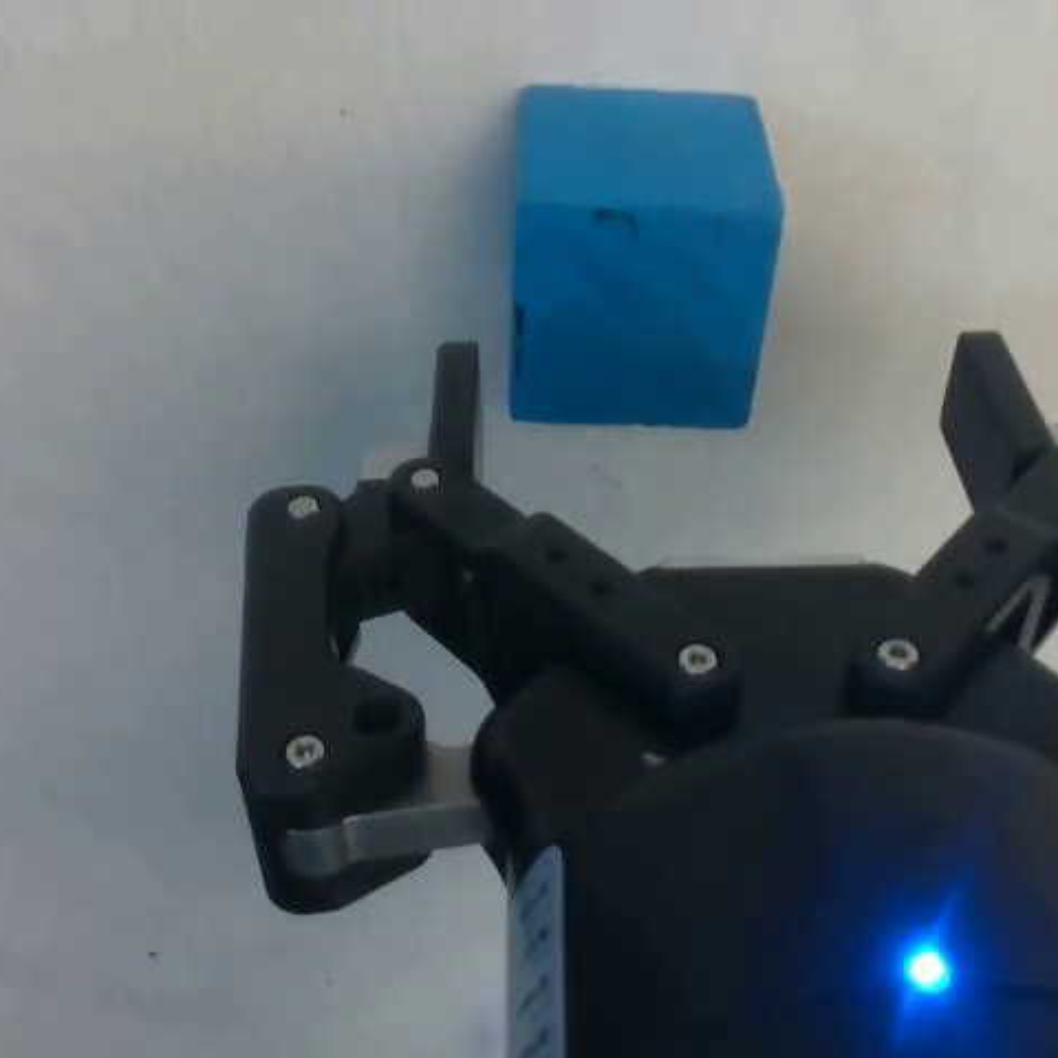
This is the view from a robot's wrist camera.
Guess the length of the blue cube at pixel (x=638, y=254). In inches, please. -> 2.7 inches
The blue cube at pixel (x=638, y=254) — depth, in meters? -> 0.248 meters
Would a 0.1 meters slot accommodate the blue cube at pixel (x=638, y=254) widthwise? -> Yes
